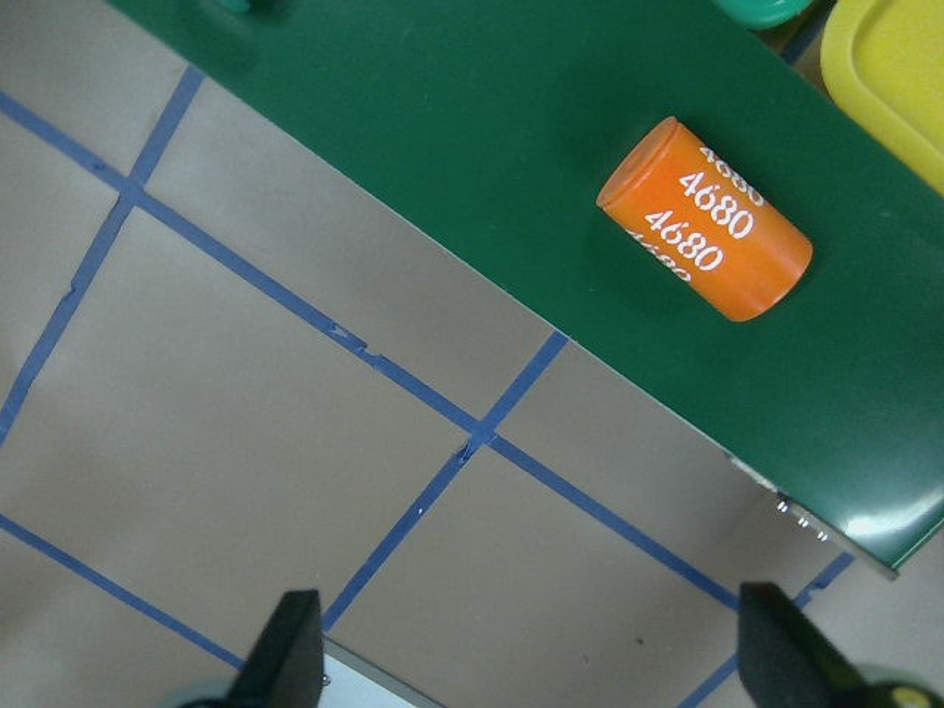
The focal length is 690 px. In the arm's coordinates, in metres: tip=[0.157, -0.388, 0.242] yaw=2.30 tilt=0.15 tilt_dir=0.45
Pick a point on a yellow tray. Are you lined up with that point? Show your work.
Yellow tray: at (882, 44)
Going straight down, the gripper lands at: (512, 344)
Offset right in the picture ≈ 0.189 m
Offset up in the picture ≈ 0.156 m
Picture right, in the arm's axes = (cos(yaw), sin(yaw)) = (cos(2.30), sin(2.30)) = (-0.666, 0.746)
Picture up, in the arm's axes = (-sin(yaw), cos(yaw)) = (-0.746, -0.666)
Move = offset right × picture right + offset up × picture up = 0.189 × (-0.666, 0.746) + 0.156 × (-0.746, -0.666) = (-0.242, 0.037) m
New position = tip + move = (0.157, -0.388) + (-0.242, 0.037) = (-0.085, -0.351) m
Length of the move = √((-0.242)² + 0.037²) = 0.245 m
Lined up (within 0.02 m)? 0.245 ≥ 0.02, so no
